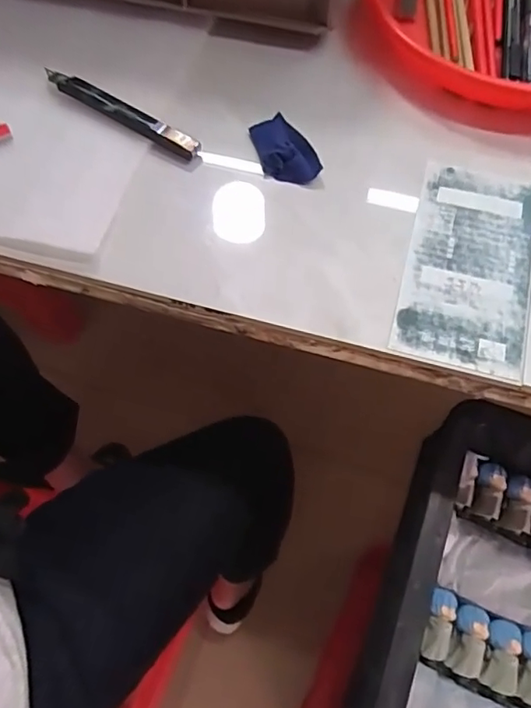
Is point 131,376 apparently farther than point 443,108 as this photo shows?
Yes

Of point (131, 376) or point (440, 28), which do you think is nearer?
point (440, 28)

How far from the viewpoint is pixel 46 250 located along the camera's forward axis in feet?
1.165

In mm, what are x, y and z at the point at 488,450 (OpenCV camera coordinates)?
(207, 90, 501)

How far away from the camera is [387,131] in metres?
0.416

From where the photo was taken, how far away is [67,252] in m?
0.352

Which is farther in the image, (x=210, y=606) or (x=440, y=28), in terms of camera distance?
(x=210, y=606)

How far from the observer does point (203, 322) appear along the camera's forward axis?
1.165 ft

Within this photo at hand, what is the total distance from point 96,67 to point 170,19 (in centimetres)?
7.3

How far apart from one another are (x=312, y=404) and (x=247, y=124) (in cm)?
68.9

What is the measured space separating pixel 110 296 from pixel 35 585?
24.0 cm

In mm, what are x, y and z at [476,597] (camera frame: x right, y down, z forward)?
(176, 203, 451)

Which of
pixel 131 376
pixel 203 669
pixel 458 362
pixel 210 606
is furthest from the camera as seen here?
pixel 131 376

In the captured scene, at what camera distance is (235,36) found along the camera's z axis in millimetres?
448

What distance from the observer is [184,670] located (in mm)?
936

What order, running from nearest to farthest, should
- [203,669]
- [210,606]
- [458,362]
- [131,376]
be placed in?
[458,362], [210,606], [203,669], [131,376]

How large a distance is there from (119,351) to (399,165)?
2.502 ft

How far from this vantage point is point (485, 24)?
45.5 cm

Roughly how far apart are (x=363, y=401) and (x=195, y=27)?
0.696m

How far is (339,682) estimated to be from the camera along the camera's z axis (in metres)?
0.756

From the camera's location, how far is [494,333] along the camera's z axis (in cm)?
33.1

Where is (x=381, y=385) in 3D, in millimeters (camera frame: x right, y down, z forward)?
(208, 57, 973)

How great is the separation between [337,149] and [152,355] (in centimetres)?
70.2
